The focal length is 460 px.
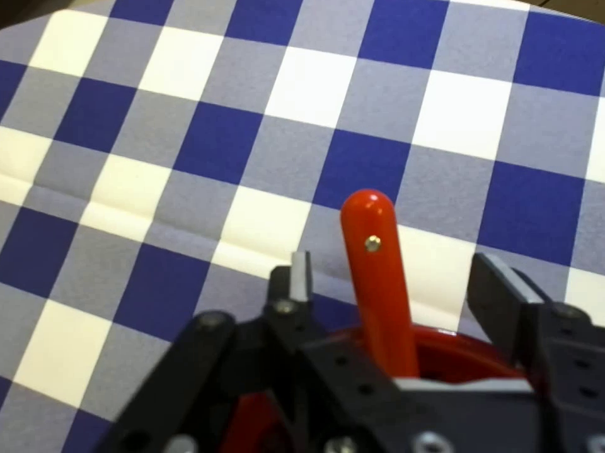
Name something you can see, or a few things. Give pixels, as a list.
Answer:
- bowl (456, 355)

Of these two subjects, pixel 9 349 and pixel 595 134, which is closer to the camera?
pixel 595 134

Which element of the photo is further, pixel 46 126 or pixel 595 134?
pixel 46 126

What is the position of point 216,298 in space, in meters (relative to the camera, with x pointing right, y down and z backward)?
(-0.043, 0.036, -0.232)

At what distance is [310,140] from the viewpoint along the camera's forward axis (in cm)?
24.7

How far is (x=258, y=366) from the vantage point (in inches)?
4.49

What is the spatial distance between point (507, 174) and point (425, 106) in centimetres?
5.4

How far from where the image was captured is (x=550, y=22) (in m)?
0.241

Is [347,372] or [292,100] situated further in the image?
[292,100]

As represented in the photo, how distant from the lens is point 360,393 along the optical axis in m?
0.086

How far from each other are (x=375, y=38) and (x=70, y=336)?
0.752 ft

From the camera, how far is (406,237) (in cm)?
22.3

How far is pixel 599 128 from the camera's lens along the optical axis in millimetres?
221

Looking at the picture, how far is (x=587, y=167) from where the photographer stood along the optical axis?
0.713ft

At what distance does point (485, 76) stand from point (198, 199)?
0.164m

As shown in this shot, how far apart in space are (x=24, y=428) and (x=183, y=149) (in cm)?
16.4

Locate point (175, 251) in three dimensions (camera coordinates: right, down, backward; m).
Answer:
(-0.067, 0.013, -0.243)

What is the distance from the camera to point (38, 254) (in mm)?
258
